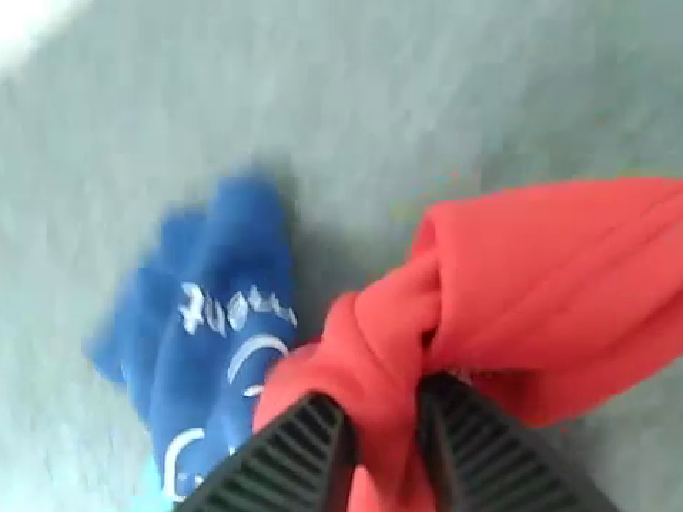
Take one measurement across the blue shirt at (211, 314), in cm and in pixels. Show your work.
Actual span ≈ 13.4 cm
Edges: (147, 428), (280, 193)
Span in pixels = √((280 − 147)² + (428 − 193)²) = 270 px
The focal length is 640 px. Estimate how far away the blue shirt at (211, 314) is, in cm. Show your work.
Depth = focal length × actual span ÷ span in pixels = 640 × 13.4 ÷ 270 = 31.8 cm
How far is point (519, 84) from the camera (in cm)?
30.9
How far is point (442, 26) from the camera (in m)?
0.32
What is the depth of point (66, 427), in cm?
36.6
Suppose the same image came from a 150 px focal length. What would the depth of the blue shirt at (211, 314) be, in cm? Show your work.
Depth = focal length × actual span ÷ span in pixels = 150 × 13.4 ÷ 270 = 7.4 cm
